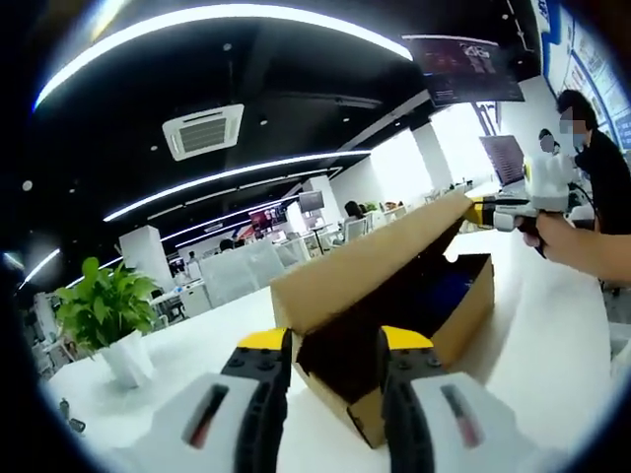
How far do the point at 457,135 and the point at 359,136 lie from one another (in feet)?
7.863

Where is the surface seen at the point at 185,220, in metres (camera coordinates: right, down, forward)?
(-4.044, -0.527, 4.769)

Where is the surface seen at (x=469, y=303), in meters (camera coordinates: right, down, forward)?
(0.170, 0.078, 0.204)

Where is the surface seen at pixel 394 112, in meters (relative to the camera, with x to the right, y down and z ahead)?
(1.393, -2.737, 3.751)

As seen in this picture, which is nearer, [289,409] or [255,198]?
[289,409]

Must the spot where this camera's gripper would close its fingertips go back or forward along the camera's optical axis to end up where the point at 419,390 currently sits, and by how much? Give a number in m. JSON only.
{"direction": "back", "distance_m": 0.071}

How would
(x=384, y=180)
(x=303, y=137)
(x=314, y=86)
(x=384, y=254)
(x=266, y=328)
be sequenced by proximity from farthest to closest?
1. (x=384, y=180)
2. (x=303, y=137)
3. (x=314, y=86)
4. (x=266, y=328)
5. (x=384, y=254)

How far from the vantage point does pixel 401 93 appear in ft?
10.364

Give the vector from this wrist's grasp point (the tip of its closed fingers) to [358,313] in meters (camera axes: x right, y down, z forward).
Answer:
(0.046, 0.065, 0.181)

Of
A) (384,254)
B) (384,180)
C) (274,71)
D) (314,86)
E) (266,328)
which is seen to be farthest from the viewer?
(384,180)

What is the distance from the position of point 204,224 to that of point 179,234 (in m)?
0.807

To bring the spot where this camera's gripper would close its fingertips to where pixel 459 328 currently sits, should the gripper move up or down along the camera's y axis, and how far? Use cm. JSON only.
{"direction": "down", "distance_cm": 5.4}

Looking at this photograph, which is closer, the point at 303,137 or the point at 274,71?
the point at 274,71

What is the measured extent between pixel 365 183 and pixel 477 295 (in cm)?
610.5

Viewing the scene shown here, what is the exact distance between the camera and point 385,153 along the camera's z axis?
530.6cm

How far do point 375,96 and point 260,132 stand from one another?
2.152 m

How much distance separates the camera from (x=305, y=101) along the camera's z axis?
2674 mm

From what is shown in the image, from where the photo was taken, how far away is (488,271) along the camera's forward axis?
0.240 metres

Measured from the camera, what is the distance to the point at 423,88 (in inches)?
119.09

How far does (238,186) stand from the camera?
471.8 cm

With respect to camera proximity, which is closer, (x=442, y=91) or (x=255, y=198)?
(x=442, y=91)

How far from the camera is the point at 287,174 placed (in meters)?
5.341

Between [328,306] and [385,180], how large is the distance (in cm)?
594.4

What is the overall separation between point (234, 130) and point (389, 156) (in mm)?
4271

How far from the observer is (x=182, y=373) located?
0.319 meters

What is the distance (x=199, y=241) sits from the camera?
488.4cm

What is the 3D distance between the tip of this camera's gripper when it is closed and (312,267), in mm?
35
